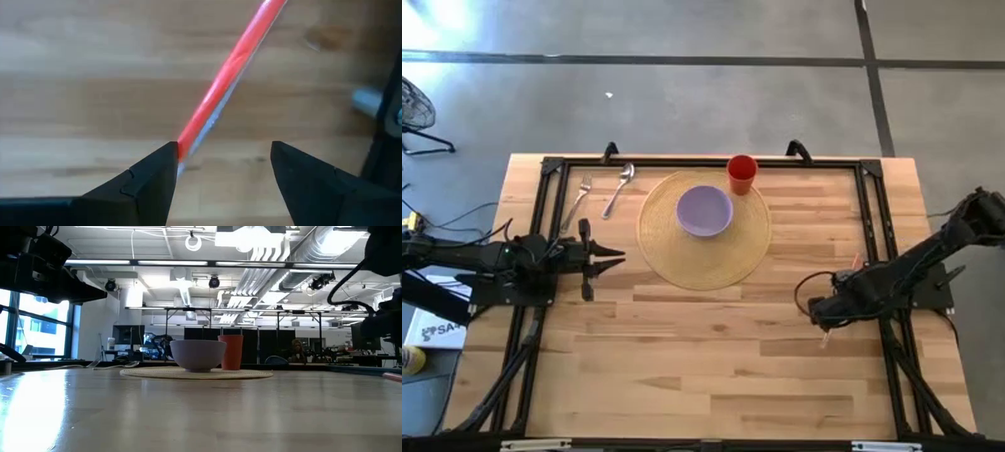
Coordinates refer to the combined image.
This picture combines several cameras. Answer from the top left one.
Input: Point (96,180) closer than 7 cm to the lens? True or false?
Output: False.
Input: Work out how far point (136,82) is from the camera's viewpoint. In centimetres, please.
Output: Around 11 cm.
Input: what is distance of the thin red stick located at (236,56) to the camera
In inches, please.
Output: Around 4 in.
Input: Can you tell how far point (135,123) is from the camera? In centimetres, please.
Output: Around 11 cm.
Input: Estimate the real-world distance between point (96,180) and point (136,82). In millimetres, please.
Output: Around 65 mm.
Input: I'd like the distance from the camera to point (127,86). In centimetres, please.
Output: Around 11 cm.
